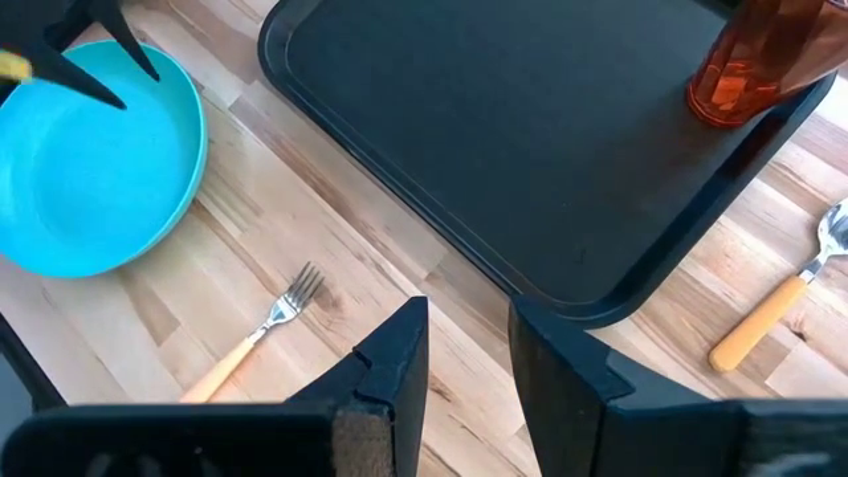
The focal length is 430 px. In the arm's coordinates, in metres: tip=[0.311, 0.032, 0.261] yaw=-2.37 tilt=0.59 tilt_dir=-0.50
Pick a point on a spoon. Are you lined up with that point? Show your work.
Spoon: at (785, 297)
Where the gripper would land: (505, 323)
Error right in the image ≈ 0.222 m
Error up in the image ≈ 0.020 m
Image right, in the arm's axes = (cos(yaw), sin(yaw)) = (cos(-2.37), sin(-2.37)) = (-0.717, -0.697)
Image up, in the arm's axes = (-sin(yaw), cos(yaw)) = (0.697, -0.717)
Move = error right · image right + error up · image up = 0.222 · (-0.717, -0.697) + 0.020 · (0.697, -0.717) = (-0.145, -0.169) m
Target = tip + move = (0.311, 0.032) + (-0.145, -0.169) = (0.166, -0.137) m
Distance to move = √((-0.145)² + (-0.169)²) = 0.223 m
Lined up (within 0.02 m)? 0.223 ≥ 0.02, so no
